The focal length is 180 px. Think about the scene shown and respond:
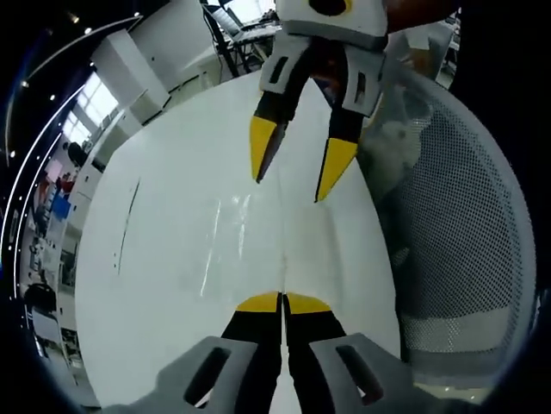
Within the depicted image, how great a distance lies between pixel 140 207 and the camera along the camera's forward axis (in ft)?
1.260

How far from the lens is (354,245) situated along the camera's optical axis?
222mm

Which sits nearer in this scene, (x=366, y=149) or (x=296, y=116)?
(x=366, y=149)

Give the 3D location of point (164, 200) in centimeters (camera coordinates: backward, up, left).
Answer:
(-36.1, 1.8, 26.4)

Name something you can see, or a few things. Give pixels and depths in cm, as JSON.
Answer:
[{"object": "table", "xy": [172, 259], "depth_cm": 28.6}]

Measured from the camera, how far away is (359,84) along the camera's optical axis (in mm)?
106

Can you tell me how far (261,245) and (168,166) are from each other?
1.191 ft

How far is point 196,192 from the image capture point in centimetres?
33.9

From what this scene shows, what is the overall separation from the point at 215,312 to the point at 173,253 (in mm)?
140

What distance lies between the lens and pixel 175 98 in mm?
2700

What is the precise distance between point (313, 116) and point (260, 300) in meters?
0.367

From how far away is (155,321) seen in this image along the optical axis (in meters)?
0.237

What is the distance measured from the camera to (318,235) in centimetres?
24.1

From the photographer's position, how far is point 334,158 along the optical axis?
0.131 m

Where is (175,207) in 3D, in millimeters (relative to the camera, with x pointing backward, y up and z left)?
(-340, 2, 220)

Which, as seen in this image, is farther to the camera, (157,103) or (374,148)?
(157,103)

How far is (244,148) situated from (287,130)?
0.095 metres

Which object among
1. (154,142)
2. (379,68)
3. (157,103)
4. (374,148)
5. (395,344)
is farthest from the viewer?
(157,103)
